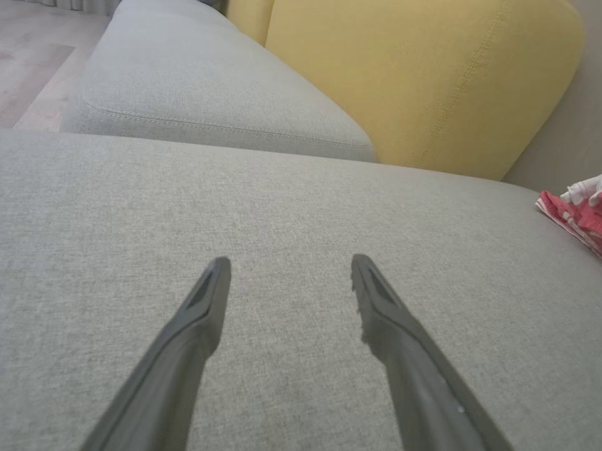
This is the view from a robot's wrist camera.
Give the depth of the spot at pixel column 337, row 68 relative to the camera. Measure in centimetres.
86 cm.
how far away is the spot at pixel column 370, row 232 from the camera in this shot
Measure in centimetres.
25 cm.
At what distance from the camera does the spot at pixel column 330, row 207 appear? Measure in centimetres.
26 cm.
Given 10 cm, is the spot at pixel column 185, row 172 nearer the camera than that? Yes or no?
No.
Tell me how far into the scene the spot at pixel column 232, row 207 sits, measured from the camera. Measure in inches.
9 in.
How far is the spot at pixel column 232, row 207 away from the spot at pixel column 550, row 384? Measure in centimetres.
23 cm.
